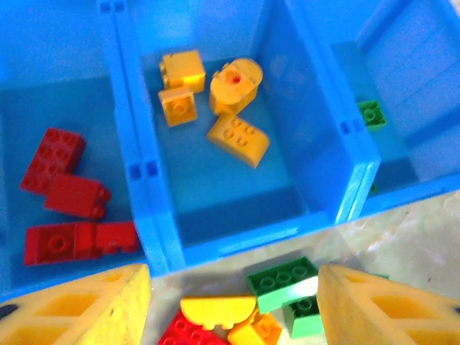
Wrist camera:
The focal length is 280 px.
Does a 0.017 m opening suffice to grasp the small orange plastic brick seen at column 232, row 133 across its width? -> No
